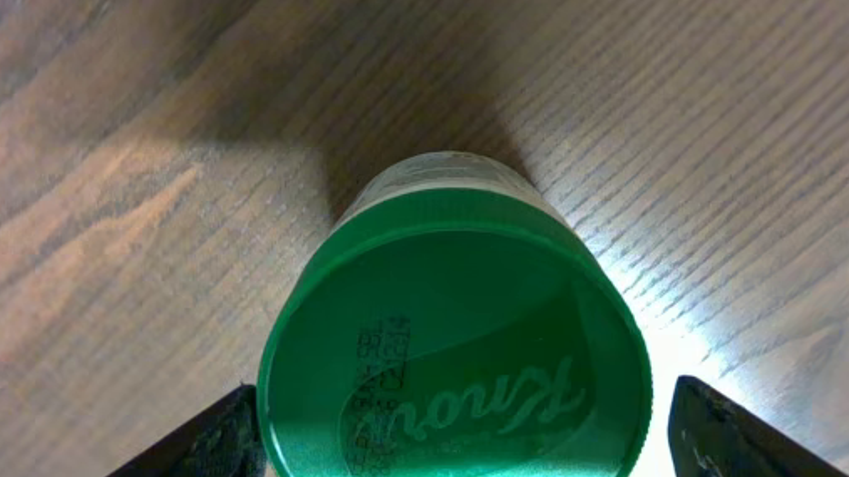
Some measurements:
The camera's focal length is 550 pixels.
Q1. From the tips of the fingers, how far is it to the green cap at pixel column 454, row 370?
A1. 15 millimeters

